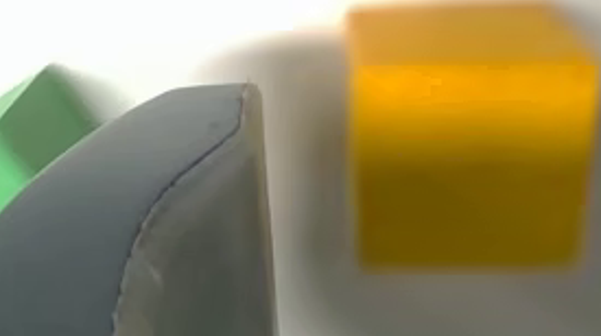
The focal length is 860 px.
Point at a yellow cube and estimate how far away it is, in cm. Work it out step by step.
Pixel: (473, 94)
Edges: (350, 135), (593, 135)
Size in the image = 593 - 350 = 243 px
True size ~ 4.0 cm
Depth = focal length * true size / size in the image = 860 * 4.0 / 243 = 14.2 cm
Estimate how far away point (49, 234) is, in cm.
9.0
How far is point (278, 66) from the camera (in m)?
0.183
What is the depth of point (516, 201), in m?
0.149
